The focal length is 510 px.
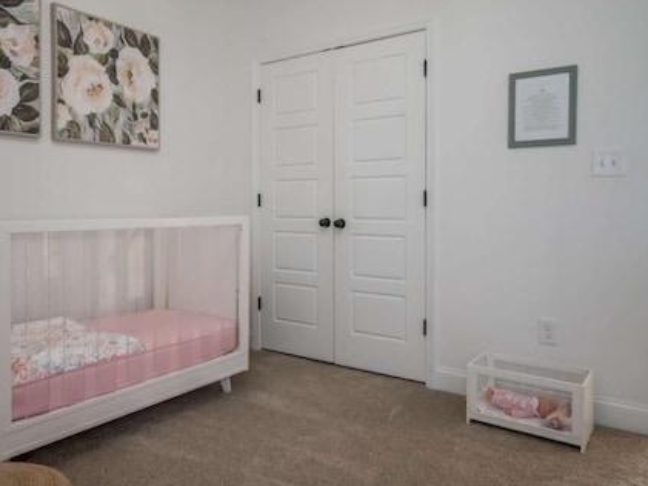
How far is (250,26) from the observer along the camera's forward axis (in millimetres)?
3316

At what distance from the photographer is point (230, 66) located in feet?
11.2

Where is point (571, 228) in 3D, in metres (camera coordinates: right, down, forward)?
(1.10, -0.07, 2.44)

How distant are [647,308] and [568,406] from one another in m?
0.53

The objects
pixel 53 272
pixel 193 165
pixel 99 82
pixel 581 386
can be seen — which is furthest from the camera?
pixel 193 165

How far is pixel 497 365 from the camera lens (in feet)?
8.58

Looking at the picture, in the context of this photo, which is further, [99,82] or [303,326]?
[303,326]

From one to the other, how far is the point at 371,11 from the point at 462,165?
3.36 ft

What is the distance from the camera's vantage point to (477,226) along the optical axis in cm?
265

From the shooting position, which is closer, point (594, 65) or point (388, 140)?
point (594, 65)

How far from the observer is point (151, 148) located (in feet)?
9.48

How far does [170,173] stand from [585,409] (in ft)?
7.86

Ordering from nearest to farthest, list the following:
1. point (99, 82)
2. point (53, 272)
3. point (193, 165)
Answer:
point (53, 272)
point (99, 82)
point (193, 165)

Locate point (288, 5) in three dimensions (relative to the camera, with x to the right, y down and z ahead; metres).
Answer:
(-0.23, -1.50, 3.15)

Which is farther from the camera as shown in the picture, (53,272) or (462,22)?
(462,22)

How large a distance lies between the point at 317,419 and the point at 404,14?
83.1 inches

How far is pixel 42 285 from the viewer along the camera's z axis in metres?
1.74

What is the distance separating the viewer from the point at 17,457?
184 centimetres

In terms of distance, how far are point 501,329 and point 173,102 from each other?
7.31ft

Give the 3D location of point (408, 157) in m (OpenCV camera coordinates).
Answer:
(0.45, -0.47, 2.82)

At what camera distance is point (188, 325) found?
237 cm

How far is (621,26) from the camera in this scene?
2.28m

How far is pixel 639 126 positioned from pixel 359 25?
1.48m
